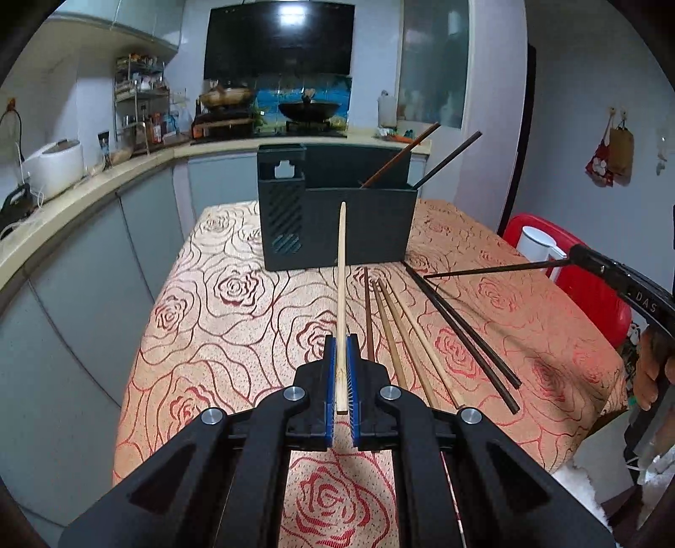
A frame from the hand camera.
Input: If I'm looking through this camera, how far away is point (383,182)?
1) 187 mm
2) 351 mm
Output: 2
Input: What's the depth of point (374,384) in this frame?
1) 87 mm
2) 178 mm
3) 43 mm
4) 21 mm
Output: 1
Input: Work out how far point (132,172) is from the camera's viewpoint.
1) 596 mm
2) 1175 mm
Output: 1
